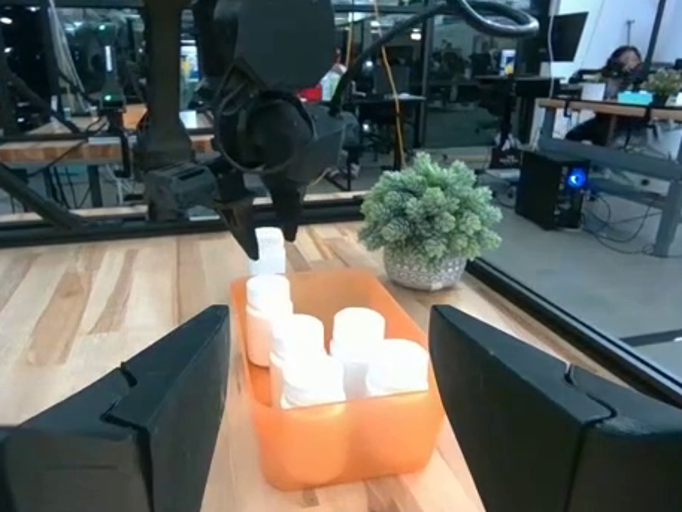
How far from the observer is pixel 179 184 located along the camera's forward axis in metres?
0.328

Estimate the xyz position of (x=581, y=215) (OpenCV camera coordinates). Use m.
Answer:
(1.701, -0.289, 3.624)

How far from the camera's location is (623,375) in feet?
1.387

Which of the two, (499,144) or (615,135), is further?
(499,144)

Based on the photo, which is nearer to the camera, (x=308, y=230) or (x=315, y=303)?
(x=315, y=303)

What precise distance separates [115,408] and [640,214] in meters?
4.308

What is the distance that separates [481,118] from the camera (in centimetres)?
458.8

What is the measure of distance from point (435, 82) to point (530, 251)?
76.96 inches

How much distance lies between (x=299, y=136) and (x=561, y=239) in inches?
137.90

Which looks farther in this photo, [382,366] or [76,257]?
[76,257]

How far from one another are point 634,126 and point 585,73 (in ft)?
1.655

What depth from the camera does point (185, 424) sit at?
0.071 meters

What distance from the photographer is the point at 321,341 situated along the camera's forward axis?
0.340m

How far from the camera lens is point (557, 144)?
146.02 inches

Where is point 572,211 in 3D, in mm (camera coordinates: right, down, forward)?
(1631, -320, 3605)

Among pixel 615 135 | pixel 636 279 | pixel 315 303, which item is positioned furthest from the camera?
pixel 615 135

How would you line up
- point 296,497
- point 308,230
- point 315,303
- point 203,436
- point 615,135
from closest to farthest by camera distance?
point 203,436 < point 296,497 < point 315,303 < point 308,230 < point 615,135

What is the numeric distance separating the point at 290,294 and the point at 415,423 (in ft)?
0.503

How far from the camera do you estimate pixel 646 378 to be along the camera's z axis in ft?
1.311

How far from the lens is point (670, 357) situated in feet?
7.121

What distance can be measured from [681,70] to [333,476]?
149.11 inches

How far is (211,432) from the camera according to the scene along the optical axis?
8.7 cm

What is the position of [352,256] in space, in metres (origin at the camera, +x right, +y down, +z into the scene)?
(0.014, 0.000, 0.670)
